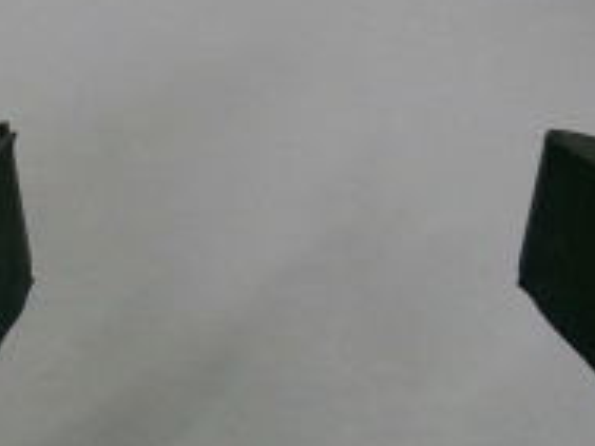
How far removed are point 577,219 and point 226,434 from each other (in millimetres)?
80

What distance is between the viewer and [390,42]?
0.657 ft

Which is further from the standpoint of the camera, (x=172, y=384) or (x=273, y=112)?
(x=273, y=112)

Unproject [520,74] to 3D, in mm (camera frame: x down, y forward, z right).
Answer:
(-42, 201, 63)

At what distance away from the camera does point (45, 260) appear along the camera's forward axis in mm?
152

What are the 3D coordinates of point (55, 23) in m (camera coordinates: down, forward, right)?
(-0.056, 0.187, -0.068)

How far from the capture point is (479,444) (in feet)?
0.478

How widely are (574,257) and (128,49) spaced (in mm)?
133

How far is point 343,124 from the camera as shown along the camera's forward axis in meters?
0.183

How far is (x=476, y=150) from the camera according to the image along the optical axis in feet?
0.607

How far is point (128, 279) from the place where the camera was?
15.2 cm

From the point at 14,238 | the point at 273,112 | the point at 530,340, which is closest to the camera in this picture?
the point at 14,238

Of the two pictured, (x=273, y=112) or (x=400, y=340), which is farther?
(x=273, y=112)

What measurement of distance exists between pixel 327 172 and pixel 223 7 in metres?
0.063

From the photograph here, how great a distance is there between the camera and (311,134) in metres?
0.180

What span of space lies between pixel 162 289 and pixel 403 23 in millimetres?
109

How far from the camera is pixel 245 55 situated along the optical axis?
19.1 centimetres

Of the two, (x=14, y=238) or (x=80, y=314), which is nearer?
(x=14, y=238)

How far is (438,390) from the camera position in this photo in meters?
0.150

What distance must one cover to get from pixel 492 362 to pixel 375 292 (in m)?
0.030

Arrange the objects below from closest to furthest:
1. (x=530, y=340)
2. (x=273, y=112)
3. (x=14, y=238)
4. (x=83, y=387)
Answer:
(x=14, y=238), (x=83, y=387), (x=530, y=340), (x=273, y=112)

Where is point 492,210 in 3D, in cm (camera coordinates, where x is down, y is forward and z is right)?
(-0.3, 17.6, 4.8)
